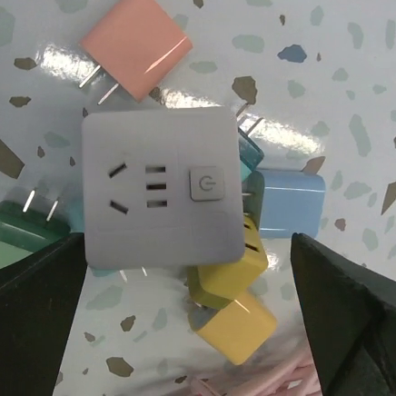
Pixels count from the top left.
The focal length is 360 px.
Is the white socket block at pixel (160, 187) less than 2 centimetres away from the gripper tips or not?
No
